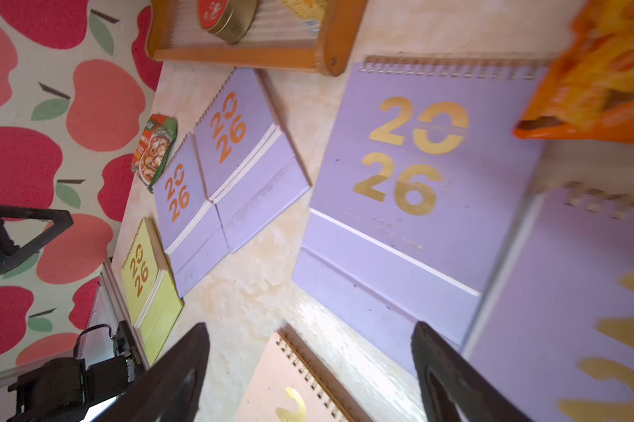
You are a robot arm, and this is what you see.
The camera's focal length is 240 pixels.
From the current fingertip position, the orange snack packet at x=590, y=102 is reached by moving 14.0 centimetres to the right, 7.6 centimetres up and 6.6 centimetres forward.
